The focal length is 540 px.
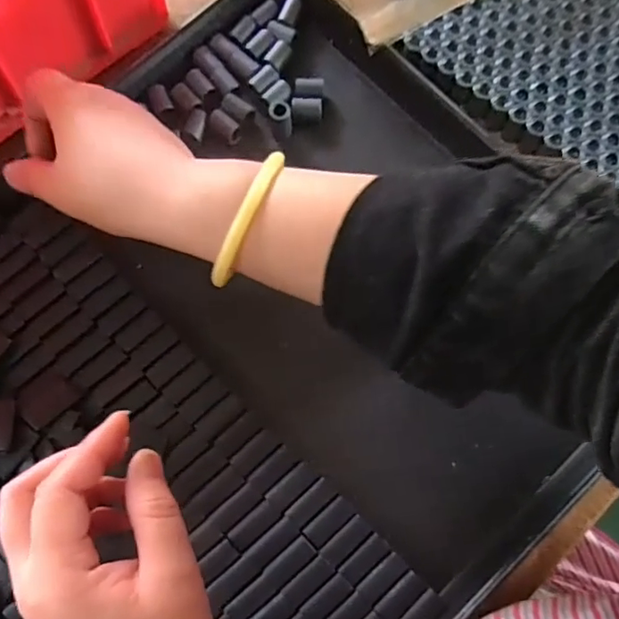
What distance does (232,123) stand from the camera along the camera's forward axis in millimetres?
396

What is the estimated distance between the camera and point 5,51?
371 mm

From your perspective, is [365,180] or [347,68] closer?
[365,180]

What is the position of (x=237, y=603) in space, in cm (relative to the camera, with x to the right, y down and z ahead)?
(-4.1, 17.1, 28.3)

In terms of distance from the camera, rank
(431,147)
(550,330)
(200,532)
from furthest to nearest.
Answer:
(431,147)
(200,532)
(550,330)

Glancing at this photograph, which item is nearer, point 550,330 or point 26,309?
point 550,330

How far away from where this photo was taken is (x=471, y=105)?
1.305 feet

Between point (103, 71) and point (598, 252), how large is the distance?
0.363 meters

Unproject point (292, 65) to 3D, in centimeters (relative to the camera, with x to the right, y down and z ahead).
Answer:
(-1.1, -16.1, 42.1)

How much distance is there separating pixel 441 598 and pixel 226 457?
15.3 cm

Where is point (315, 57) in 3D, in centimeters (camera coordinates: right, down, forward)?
(0.6, -16.8, 42.4)

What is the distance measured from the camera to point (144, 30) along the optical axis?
0.433 m

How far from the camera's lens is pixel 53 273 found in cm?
35.8

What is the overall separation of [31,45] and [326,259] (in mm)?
265

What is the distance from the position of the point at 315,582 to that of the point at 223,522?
0.065m

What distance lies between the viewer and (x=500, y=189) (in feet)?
0.731

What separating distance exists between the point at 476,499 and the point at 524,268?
170mm

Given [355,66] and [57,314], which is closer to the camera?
[57,314]

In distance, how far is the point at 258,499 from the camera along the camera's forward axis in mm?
305

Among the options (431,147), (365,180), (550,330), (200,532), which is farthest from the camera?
(431,147)

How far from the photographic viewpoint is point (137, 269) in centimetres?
35.0

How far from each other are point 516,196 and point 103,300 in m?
0.251

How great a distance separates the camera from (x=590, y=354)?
206 millimetres
